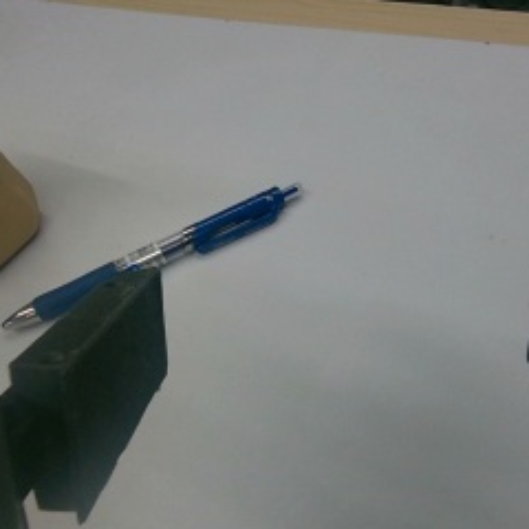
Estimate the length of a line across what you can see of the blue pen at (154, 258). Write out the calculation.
True span ≈ 14.6 cm
Endpoints: (3, 328), (298, 193)
Apparent span = √((298 - 3)² + (328 - 193)²) = 324 px
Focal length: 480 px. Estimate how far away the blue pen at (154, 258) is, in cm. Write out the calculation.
Depth = focal length × true span / apparent span = 480 × 14.6 / 324 = 21.6 cm
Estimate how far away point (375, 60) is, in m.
0.314
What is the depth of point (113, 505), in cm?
16.3
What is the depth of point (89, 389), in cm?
6.9
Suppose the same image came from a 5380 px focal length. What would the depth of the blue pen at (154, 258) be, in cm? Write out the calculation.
Depth = focal length × true span / apparent span = 5380 × 14.6 / 324 = 242.4 cm
